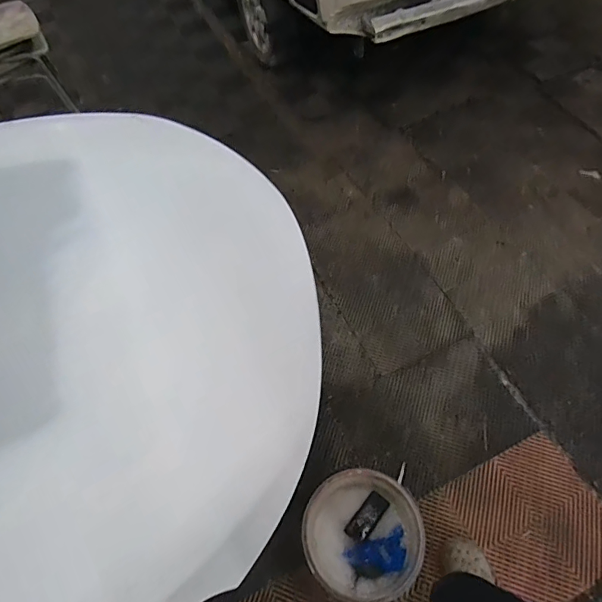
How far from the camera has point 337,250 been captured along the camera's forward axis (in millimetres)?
1885

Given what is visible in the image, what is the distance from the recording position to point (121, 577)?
0.662 metres

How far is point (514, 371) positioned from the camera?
5.225 feet

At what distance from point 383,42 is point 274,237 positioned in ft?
5.730

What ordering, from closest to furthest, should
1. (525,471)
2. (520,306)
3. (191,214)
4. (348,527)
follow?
1. (191,214)
2. (348,527)
3. (525,471)
4. (520,306)

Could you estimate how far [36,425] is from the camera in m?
0.766

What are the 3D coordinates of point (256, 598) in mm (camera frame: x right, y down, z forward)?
(-130, 862, 1274)

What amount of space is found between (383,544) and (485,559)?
0.317m

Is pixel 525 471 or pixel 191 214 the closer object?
pixel 191 214

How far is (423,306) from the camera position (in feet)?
5.751

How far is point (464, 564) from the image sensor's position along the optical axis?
4.116ft

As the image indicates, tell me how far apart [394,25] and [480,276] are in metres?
1.319

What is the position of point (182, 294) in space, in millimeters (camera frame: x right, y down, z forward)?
(-245, -13, 911)

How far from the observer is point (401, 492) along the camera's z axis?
115.6 centimetres

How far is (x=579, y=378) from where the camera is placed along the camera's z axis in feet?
5.064

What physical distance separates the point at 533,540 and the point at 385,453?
48.6 centimetres

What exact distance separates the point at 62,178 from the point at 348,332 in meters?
1.123

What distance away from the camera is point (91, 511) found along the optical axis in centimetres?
71.0

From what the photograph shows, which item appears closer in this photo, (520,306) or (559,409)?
(559,409)

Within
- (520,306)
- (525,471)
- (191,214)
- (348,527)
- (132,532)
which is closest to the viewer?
(132,532)

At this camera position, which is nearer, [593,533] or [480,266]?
[593,533]

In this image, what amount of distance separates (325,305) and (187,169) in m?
0.880

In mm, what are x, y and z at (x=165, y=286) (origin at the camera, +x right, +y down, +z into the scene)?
(-284, -30, 920)
